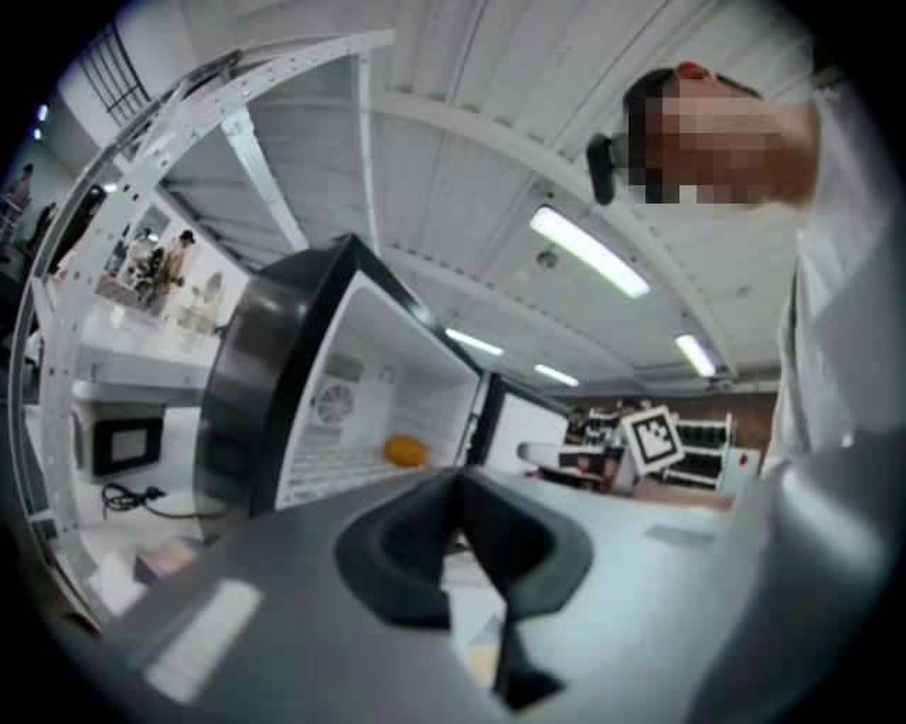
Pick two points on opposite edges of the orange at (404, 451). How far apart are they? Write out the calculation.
True span ≈ 9.1 cm
Edge pixels: (384, 451), (428, 451)
Span in the image = 428 - 384 = 44 px
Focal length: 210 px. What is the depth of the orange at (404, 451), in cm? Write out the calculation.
Distance = focal length * true span / span in the image = 210 * 9.1 / 44 = 43.4 cm
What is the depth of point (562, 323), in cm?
320.8
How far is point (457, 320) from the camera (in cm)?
437.2
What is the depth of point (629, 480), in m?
0.166
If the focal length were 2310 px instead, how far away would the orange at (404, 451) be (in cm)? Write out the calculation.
Distance = focal length * true span / span in the image = 2310 * 9.1 / 44 = 477.8 cm
